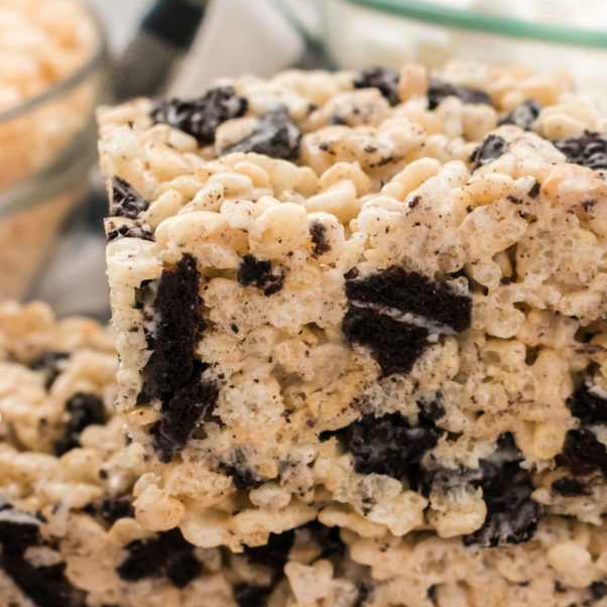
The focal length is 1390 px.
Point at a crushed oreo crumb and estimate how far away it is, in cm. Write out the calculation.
Pixel: (177, 359)
Endpoints: (169, 460), (186, 254)
Apparent span = sqrt((186 - 169)**2 + (460 - 254)**2) = 207 px
Physical span ~ 2.2 cm
Distance = focal length * physical span / apparent span = 1390 * 2.2 / 207 = 14.8 cm
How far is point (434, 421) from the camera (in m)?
0.16
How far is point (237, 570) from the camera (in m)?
0.17
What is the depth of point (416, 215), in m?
0.14
